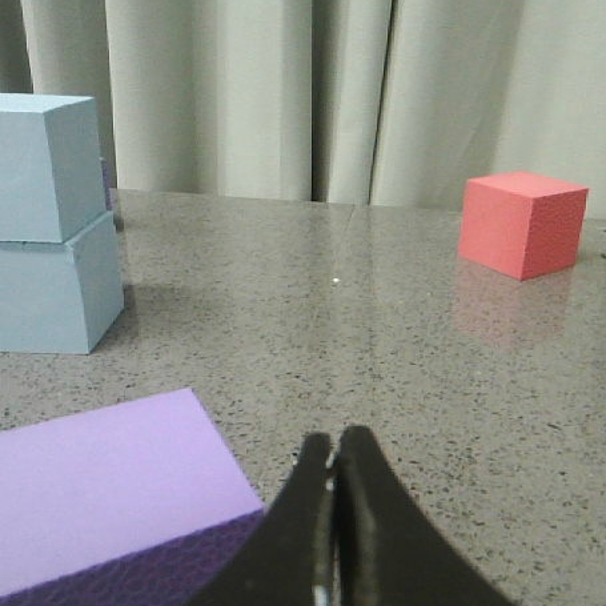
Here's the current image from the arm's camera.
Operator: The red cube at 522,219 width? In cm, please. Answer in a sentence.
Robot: The width across the red cube at 522,219 works out to 8.3 centimeters.
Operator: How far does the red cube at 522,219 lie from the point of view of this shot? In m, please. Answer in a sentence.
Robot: The red cube at 522,219 is at a depth of 0.447 meters.
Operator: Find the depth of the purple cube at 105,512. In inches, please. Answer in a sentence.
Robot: Along the camera's viewing axis, the purple cube at 105,512 is 6.0 inches out.
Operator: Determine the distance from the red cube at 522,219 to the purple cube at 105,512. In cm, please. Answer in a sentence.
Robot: The segment joining the red cube at 522,219 and the purple cube at 105,512 has a length of 36.1 centimeters.
